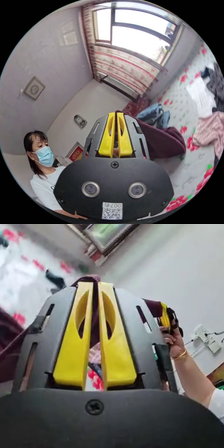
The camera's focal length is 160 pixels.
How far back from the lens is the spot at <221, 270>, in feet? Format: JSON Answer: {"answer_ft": 5.5}
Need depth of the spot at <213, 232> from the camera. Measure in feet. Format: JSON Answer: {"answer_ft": 5.5}
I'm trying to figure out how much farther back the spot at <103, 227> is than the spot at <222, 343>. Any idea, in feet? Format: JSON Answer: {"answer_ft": 1.5}
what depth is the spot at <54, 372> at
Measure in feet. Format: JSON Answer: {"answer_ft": 0.2}
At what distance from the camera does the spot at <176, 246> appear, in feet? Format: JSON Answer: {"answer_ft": 6.3}
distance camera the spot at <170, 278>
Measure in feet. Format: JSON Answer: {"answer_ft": 6.5}
